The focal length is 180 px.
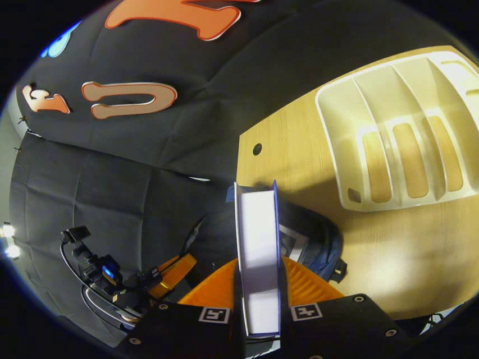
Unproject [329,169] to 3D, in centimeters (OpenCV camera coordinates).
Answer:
(22.8, -2.9, 41.5)

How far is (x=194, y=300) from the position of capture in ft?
0.243

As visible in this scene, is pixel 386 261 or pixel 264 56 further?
pixel 264 56

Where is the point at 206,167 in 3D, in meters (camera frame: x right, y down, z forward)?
(-0.168, -0.069, 0.897)

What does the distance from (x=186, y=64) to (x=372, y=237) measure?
2.032ft

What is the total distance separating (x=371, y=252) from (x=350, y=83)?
0.378 meters

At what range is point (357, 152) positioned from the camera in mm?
348

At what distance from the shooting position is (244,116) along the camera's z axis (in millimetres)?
625

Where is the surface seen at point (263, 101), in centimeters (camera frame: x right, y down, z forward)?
(7.7, -30.5, 56.5)

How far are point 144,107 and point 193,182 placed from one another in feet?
1.896

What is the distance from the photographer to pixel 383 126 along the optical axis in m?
0.294

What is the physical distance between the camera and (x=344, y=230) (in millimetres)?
341

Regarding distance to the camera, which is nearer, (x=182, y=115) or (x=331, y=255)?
(x=331, y=255)

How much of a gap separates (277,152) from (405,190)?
429mm

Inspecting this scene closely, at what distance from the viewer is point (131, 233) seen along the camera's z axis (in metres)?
0.796

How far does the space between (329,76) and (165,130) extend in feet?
2.056

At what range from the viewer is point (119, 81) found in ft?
1.104

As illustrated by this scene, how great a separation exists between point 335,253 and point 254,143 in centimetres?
56.0

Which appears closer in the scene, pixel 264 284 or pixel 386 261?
pixel 264 284

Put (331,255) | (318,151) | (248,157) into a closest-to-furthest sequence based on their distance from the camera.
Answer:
(331,255) → (318,151) → (248,157)

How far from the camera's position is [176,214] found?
940mm

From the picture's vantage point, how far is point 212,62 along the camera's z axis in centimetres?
35.0

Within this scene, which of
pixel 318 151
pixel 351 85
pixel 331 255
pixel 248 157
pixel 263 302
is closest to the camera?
pixel 263 302
